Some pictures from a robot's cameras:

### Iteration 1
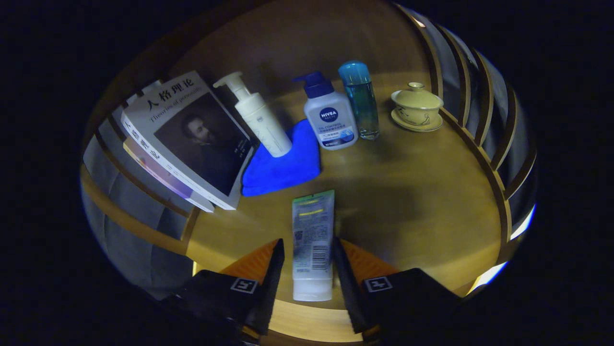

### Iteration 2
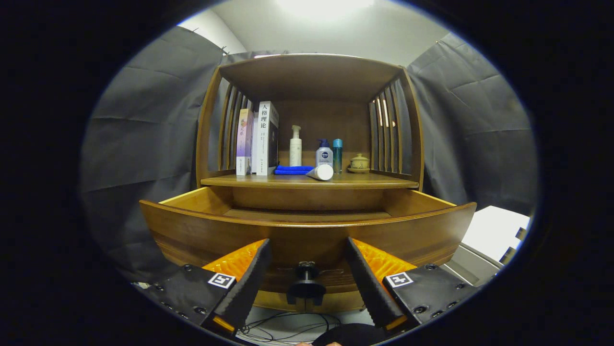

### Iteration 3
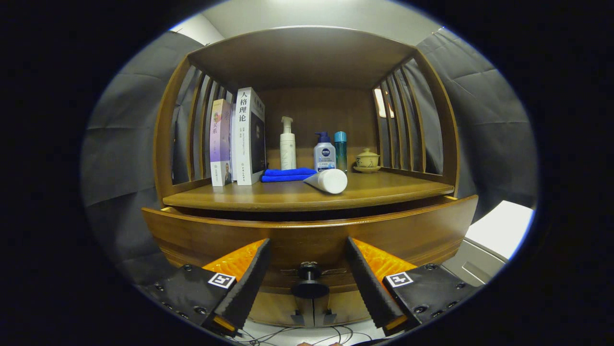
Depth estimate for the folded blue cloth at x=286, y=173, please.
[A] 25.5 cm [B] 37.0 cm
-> [B] 37.0 cm
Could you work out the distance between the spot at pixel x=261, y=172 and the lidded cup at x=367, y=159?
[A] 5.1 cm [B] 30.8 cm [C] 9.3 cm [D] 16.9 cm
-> [B] 30.8 cm
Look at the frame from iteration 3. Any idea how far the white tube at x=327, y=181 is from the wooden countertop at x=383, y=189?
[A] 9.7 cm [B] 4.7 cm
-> [A] 9.7 cm
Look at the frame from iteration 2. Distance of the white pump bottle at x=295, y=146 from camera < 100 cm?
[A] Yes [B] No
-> [A] Yes
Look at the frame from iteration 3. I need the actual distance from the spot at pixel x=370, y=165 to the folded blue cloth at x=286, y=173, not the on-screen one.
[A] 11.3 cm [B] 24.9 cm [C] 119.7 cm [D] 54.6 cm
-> [B] 24.9 cm
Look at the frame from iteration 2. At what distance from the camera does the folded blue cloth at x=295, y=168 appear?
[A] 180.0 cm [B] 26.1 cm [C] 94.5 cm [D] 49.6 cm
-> [D] 49.6 cm
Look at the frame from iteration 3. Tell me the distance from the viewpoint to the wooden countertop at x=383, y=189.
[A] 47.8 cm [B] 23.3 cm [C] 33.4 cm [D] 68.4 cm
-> [B] 23.3 cm
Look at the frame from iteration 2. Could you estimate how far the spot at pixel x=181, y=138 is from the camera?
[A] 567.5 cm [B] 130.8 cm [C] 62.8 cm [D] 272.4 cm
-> [C] 62.8 cm
